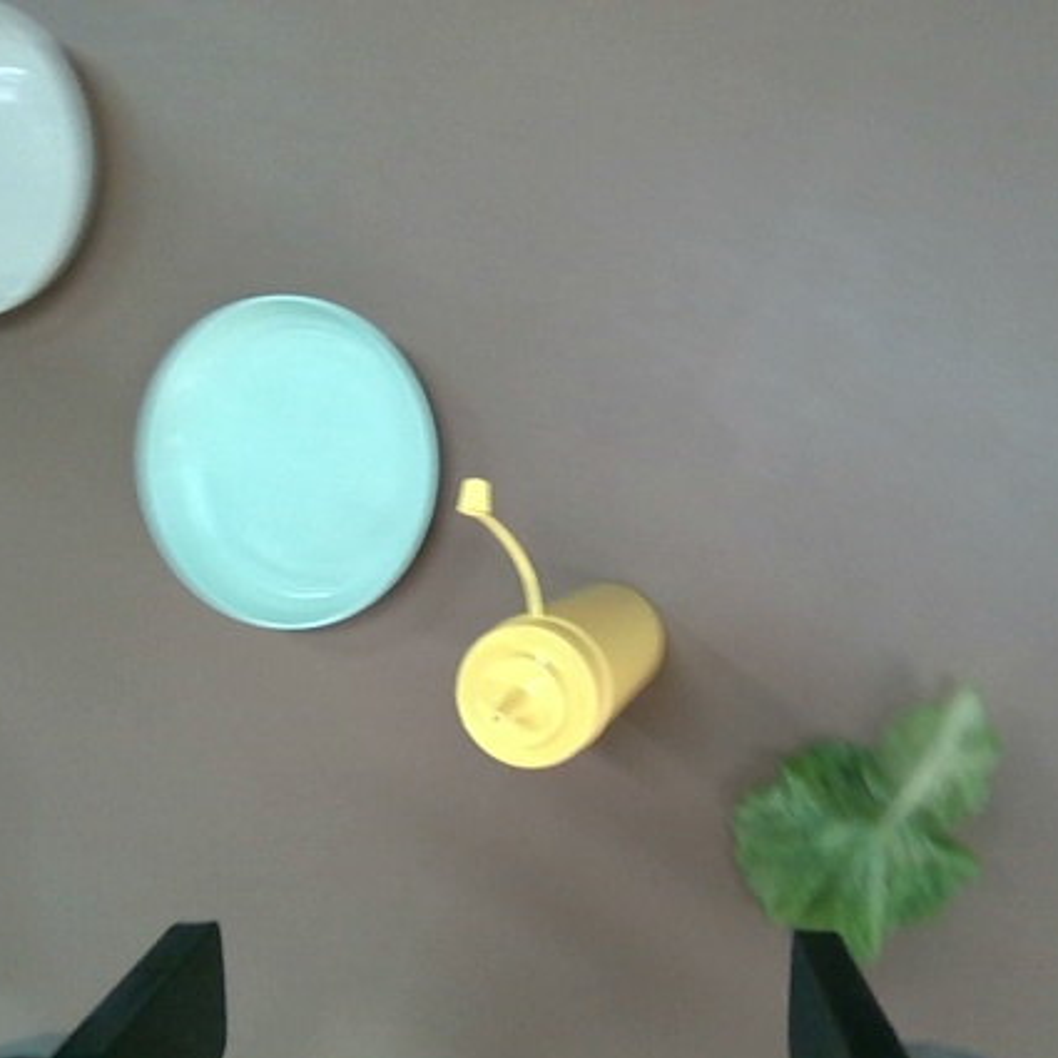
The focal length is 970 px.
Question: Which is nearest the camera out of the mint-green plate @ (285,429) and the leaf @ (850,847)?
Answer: leaf

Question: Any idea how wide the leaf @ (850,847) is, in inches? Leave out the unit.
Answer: 5.4

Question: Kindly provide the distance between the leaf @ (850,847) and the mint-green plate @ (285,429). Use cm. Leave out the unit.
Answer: 40.9

